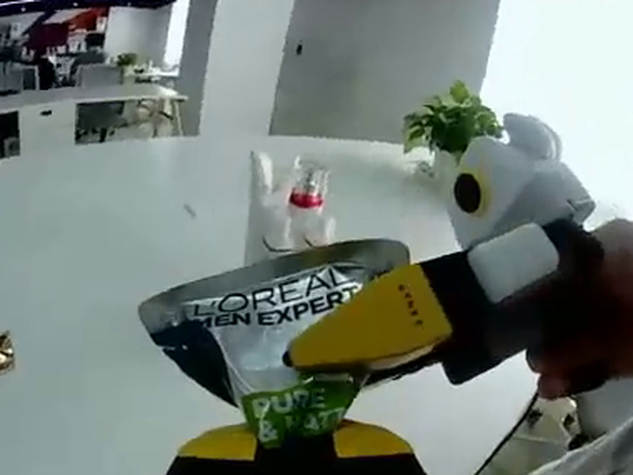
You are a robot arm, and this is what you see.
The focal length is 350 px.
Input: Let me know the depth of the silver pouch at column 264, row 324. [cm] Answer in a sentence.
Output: The camera sees the silver pouch at column 264, row 324 at a depth of 11.7 cm.
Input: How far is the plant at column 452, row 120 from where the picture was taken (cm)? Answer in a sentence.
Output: The distance between the lens and the plant at column 452, row 120 is 104.0 cm.
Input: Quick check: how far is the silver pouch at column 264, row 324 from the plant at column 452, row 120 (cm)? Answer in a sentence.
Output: The plant at column 452, row 120 lies at a distance from the silver pouch at column 264, row 324 of about 111.1 cm.
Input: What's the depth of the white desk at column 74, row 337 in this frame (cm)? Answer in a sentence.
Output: In camera coordinates, the white desk at column 74, row 337 has a depth of 29.2 cm.
